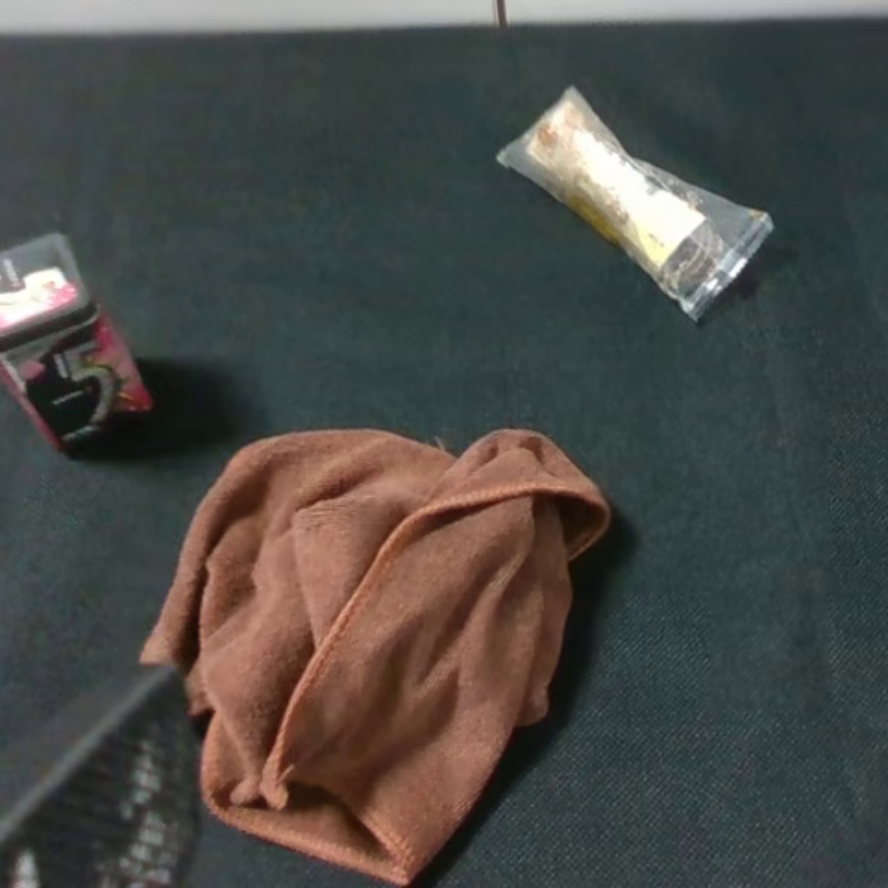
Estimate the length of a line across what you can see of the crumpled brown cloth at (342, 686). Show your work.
Real size ≈ 15.3 cm
Endpoints: (284, 846), (430, 444)
Size in the image = √((430 - 284)² + (846 - 444)²) = 428 px
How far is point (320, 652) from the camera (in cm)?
35.3
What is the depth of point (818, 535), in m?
0.45
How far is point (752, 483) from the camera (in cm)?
45.8
